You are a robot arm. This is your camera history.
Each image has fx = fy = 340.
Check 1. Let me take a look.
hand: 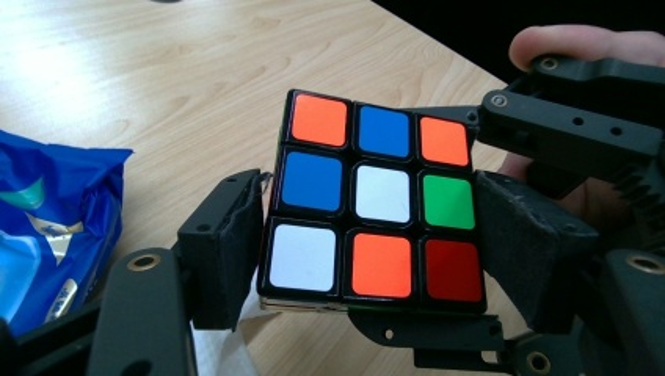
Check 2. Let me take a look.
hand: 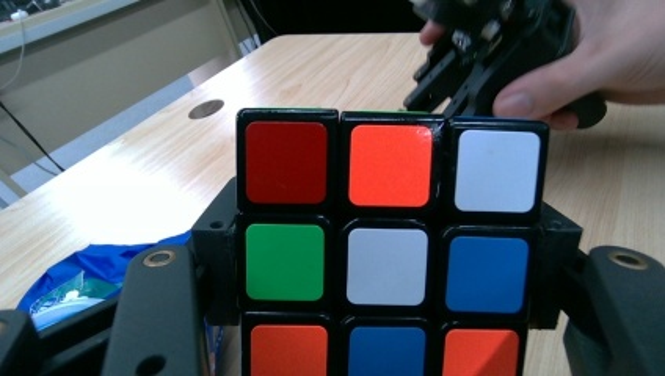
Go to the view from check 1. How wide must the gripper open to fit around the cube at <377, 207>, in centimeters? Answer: About 5.3 centimetres, judging by the image.
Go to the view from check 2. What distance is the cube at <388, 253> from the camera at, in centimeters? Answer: Approximately 7.0 centimetres.
